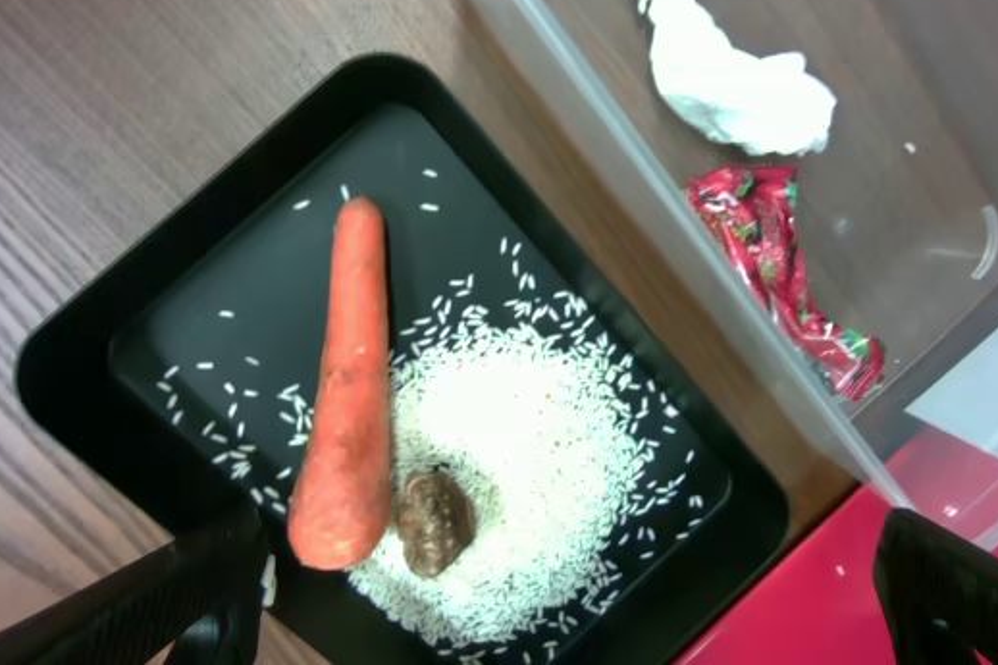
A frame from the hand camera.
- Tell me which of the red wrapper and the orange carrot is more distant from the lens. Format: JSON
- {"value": "red wrapper"}
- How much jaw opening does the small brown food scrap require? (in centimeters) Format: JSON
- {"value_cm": 3.2}
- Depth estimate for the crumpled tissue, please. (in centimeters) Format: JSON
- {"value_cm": 25.6}
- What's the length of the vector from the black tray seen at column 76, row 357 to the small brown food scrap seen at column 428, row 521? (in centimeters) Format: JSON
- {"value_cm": 15.1}
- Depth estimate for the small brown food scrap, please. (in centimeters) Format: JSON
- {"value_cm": 26.0}
